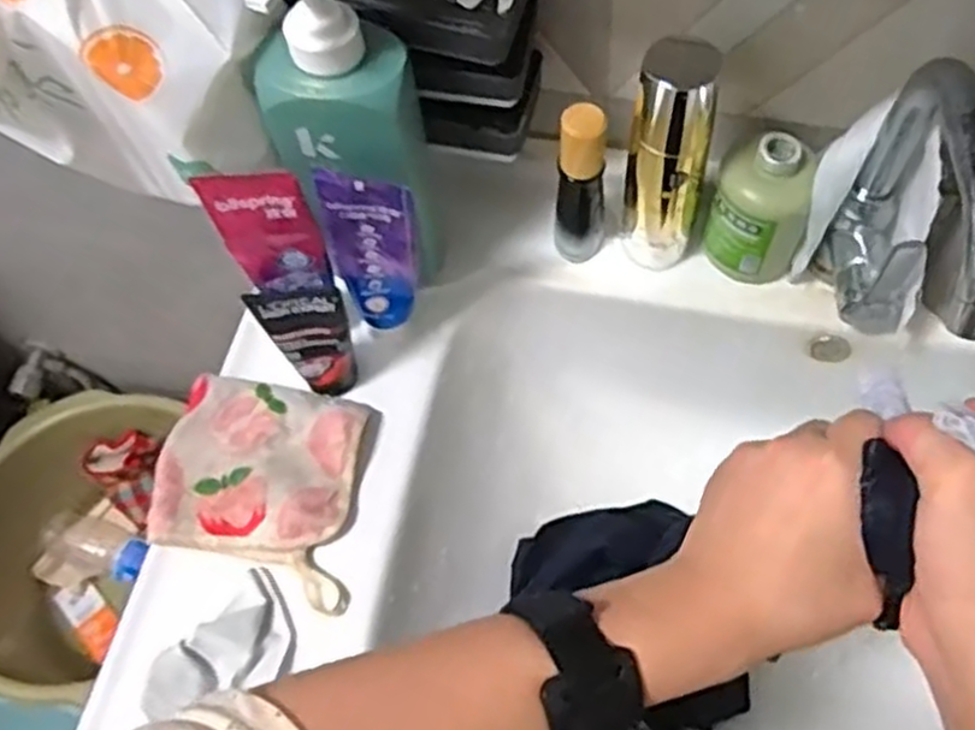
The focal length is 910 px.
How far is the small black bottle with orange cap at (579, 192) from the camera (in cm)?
60.2
